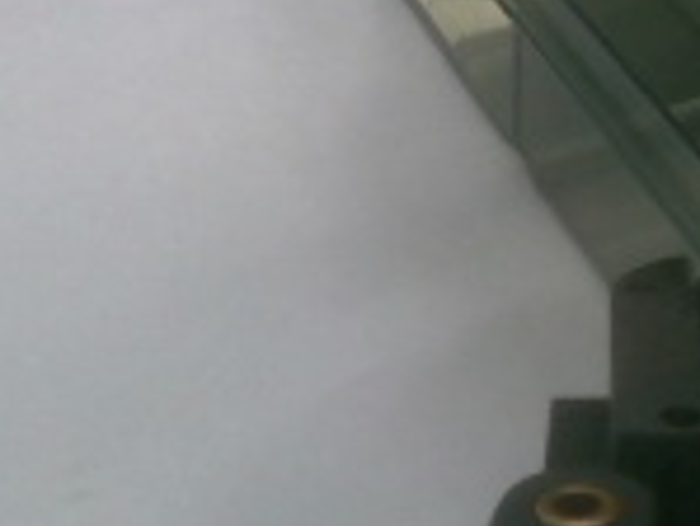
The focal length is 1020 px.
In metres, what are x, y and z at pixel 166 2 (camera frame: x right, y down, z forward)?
(-0.031, -0.047, 0.199)

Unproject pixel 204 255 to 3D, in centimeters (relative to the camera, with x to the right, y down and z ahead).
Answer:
(-2.0, -0.1, 16.0)

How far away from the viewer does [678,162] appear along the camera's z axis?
9.7 centimetres

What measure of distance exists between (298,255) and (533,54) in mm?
46

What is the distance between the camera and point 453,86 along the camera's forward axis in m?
0.178

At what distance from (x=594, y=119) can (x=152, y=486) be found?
71 millimetres

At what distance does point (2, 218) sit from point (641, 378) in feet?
0.380

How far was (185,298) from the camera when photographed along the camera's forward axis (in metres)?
0.155

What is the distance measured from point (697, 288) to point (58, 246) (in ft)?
0.336

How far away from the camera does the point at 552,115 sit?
0.143 metres

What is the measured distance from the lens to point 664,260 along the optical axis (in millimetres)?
103

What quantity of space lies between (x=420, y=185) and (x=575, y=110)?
1.71 inches

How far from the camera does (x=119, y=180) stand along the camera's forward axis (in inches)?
6.74

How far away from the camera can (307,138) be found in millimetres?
174

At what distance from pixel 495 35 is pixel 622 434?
0.092 meters

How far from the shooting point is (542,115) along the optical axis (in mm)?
147

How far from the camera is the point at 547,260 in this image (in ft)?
0.500

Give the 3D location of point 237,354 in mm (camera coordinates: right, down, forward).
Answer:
(-14, 13, 148)
